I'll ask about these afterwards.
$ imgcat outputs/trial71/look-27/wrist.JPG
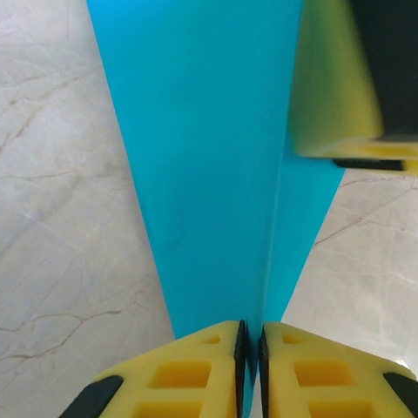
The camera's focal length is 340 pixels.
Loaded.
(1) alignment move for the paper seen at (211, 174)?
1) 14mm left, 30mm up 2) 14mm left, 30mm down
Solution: 1
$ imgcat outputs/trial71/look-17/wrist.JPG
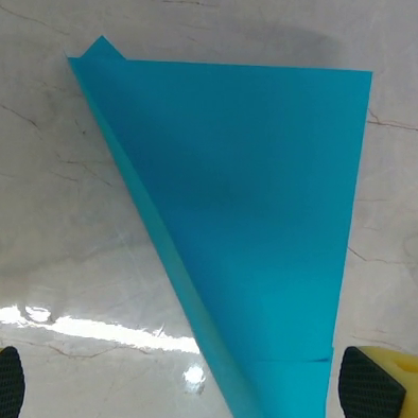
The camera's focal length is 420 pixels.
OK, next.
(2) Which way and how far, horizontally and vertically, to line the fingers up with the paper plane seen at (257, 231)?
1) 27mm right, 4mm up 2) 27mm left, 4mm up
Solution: 1
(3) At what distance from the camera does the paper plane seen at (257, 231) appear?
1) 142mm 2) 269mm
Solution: 1
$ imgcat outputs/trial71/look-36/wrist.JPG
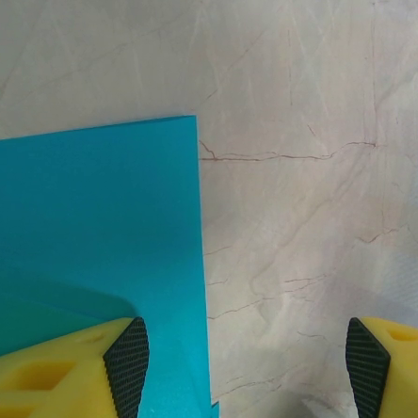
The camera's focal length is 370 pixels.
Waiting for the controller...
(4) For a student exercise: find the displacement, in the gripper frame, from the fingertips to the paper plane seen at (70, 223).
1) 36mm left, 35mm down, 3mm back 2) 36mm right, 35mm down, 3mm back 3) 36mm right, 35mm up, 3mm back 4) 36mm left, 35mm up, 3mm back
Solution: 4
